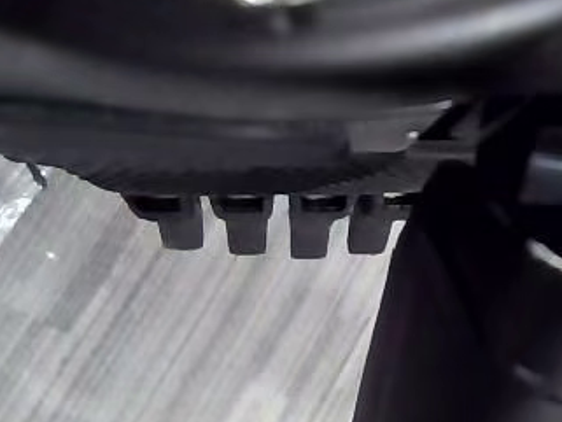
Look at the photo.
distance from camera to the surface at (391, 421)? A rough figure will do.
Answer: Around 6 cm.
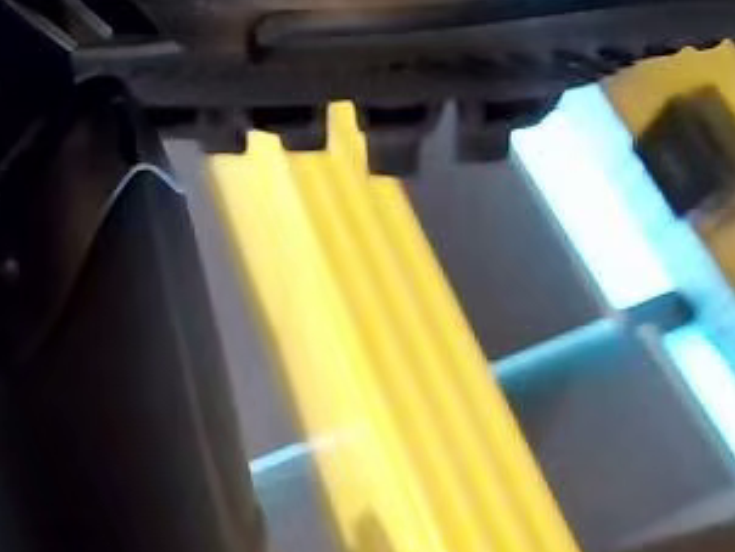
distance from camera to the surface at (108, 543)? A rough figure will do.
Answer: Around 6 cm.
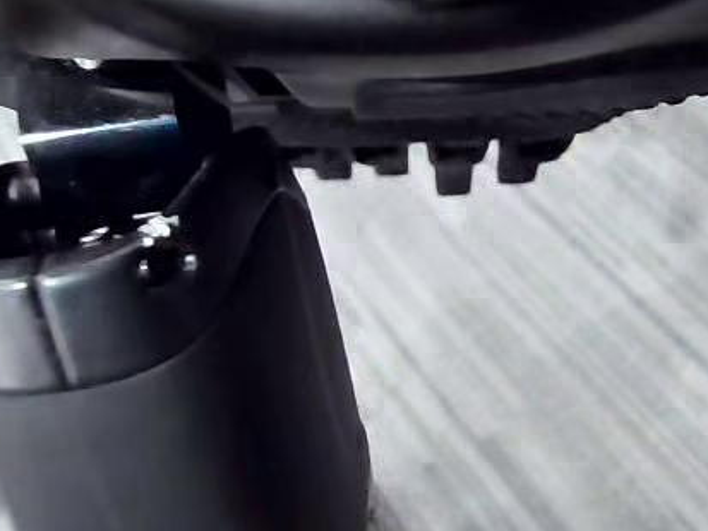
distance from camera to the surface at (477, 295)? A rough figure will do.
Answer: Around 68 cm.
